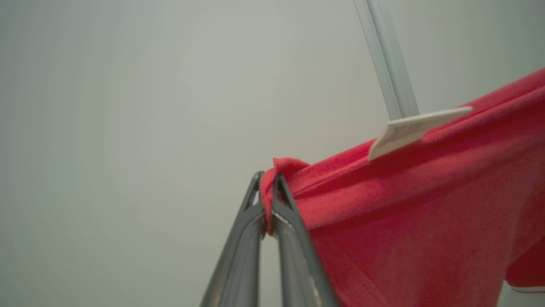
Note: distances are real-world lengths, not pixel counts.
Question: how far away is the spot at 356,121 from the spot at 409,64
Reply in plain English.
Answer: The spot at 409,64 and the spot at 356,121 sit about 178 millimeters from each other.

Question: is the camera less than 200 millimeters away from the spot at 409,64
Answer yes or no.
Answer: no

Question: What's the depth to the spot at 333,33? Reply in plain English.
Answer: The range from the camera to the spot at 333,33 is 444 millimeters.

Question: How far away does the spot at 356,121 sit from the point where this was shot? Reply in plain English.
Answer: Relative to the camera, the spot at 356,121 sits at a depth of 439 millimeters.

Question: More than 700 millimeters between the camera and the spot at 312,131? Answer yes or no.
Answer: no

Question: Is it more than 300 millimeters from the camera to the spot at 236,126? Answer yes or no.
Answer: yes

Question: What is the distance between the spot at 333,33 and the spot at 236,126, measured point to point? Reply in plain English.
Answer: Taking depth into account, the spot at 333,33 and the spot at 236,126 are 285 millimeters apart.

